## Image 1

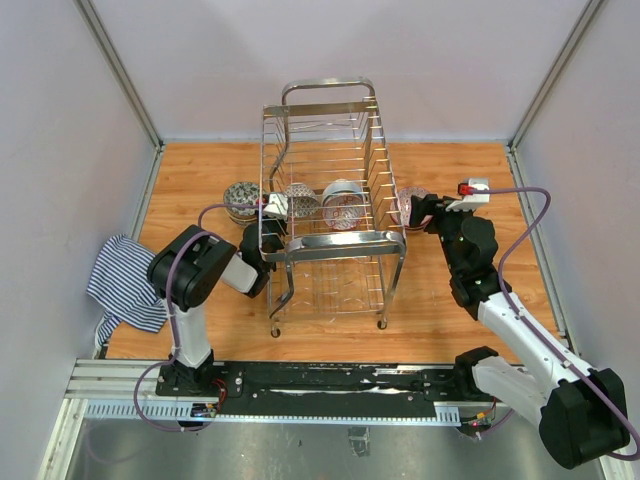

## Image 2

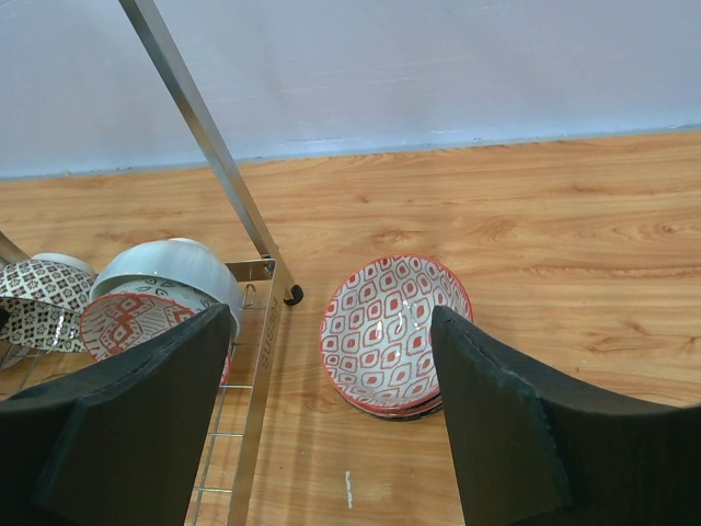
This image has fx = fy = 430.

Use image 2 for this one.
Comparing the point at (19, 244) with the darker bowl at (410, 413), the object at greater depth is the point at (19, 244).
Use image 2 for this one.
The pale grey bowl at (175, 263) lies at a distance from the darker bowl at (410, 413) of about 7.8 inches.
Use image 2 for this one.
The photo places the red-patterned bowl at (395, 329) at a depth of 14.1 inches.
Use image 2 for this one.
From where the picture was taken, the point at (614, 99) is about 20.1 inches away.
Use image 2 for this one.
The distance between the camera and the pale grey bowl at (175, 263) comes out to 12.3 inches.
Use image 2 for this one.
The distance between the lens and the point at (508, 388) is 3.2 inches.
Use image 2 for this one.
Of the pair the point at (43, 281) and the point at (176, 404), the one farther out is the point at (43, 281).
